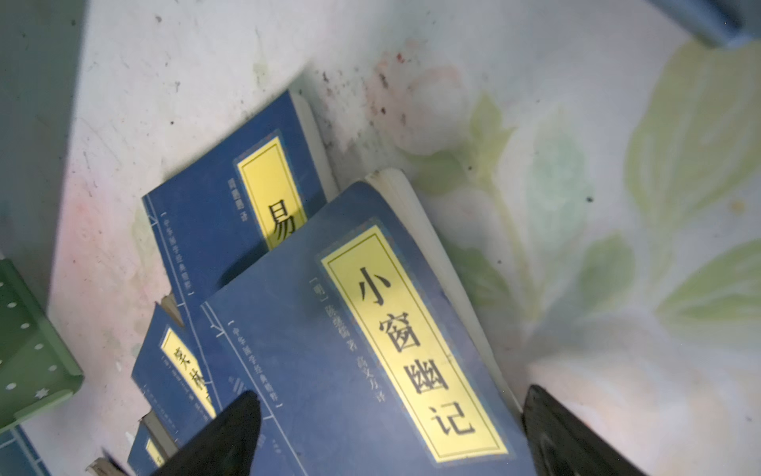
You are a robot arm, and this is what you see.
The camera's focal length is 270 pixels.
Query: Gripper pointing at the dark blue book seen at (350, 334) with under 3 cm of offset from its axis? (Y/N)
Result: Y.
